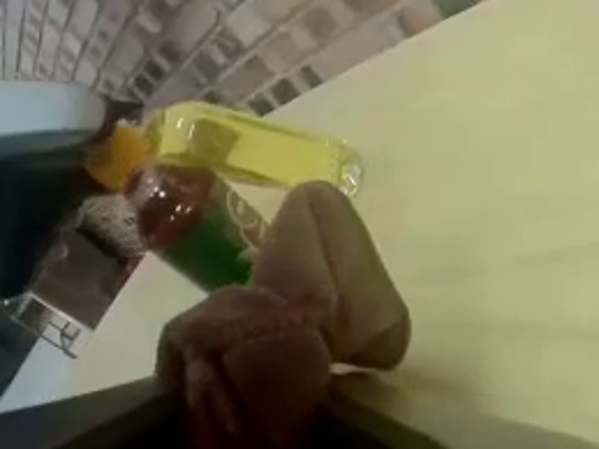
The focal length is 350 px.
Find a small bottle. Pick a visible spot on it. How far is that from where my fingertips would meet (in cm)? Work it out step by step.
Where the fingertips would meet: at (233, 361), depth ~ 10.7 cm
Small bottle: at (195, 221), depth ~ 16.3 cm
Ahead = object depth - fingertip depth = 16.3 - 10.7 = 5.6 cm
Right of the fingertips ~ -2.1 cm
Down from the fingertips ~ -4.2 cm
Distance = sqrt(ahead**2 + right**2 + down**2) = sqrt(5.6**2 + (-2.1)**2 + (-4.2)**2) = 7.3 cm
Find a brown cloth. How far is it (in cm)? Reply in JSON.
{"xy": [250, 357], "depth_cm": 8.2}
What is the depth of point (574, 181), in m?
0.13
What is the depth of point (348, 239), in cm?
10.6
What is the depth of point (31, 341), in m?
3.79
